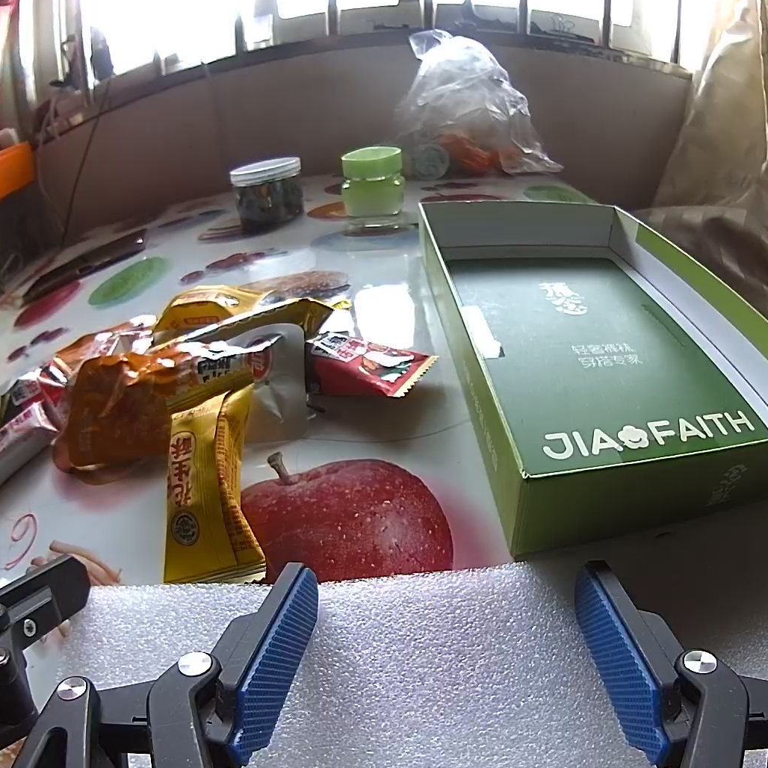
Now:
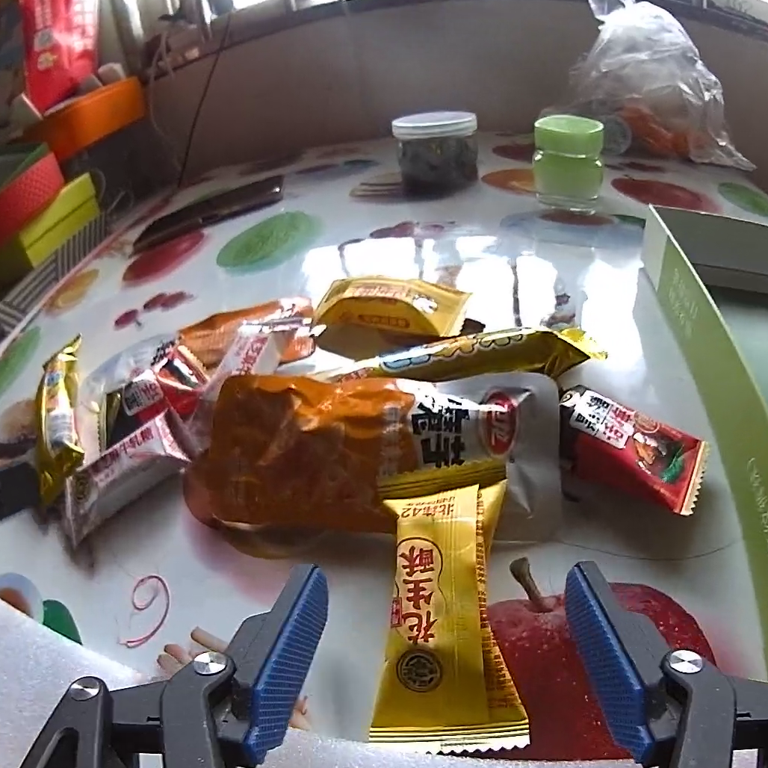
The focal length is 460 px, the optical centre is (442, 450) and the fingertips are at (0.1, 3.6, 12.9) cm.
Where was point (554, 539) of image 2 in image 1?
[303, 436]
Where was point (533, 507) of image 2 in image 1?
[283, 414]
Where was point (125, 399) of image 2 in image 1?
[13, 394]
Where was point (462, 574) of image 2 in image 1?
[206, 449]
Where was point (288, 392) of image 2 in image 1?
[121, 363]
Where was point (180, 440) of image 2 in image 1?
[51, 417]
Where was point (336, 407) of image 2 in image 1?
[150, 367]
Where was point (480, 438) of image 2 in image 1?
[242, 370]
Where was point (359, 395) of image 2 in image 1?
[165, 357]
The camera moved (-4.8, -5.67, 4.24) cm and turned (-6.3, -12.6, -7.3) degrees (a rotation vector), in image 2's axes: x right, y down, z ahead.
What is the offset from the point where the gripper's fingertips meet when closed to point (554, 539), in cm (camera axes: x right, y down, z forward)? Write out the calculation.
Match in image 1: (303, 436)
Lens distortion: small
With the camera's turn undone = (303, 436) rotated by (6.3, 12.6, 7.3) degrees = (413, 376)
Disparity in y = 376 - 539 = -163 px
Pixels from centre = 376 - 450 = -74 px
Depth = (focal length * move down - pixels from centre * move ahead) / disparity = (460 * (-5.67) - (-74) * 4.24) / (-163) = (-2608.2 - (-313.76)) / (-163) = -2294.44 / (-163) = 14.1 cm
Right of the camera = (x - centre x) * depth / focal length = (554 - 442) * 14.1 / 460 = 3.4 cm
Down from the camera = (y - centre y) * depth / focal length = (539 - 450) * 14.1 / 460 = 2.7 cm
Offset = (right, down, depth) - fingertips = (3.4, 2.7, 14.1) - (0.1, 3.6, 12.9) = (3.3, -0.9, 1.2) cm
Between the fingers? maybe
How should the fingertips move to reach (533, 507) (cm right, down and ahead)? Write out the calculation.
Match in image 1: (283, 414)
Lens distortion: small
With the camera's turn undone = (283, 414) rotated by (6.3, 12.6, 7.3) degrees = (397, 352)
Disparity in y = 352 - 507 = -155 px
Pixels from centre = 352 - 450 = -98 px
Depth = (focal length * move down - pixels from centre * move ahead) / disparity = (460 * (-5.67) - (-98) * 4.24) / (-155) = (-2608.2 - (-415.52)) / (-155) = -2192.68 / (-155) = 14.1 cm
Right of the camera = (x - centre x) * depth / focal length = (533 - 442) * 14.1 / 460 = 2.8 cm
Down from the camera = (y - centre y) * depth / focal length = (507 - 450) * 14.1 / 460 = 1.7 cm
Offset = (right, down, depth) - fingertips = (2.8, 1.7, 14.1) - (0.1, 3.6, 12.9) = (2.7, -1.9, 1.2) cm
Between the fingers? no
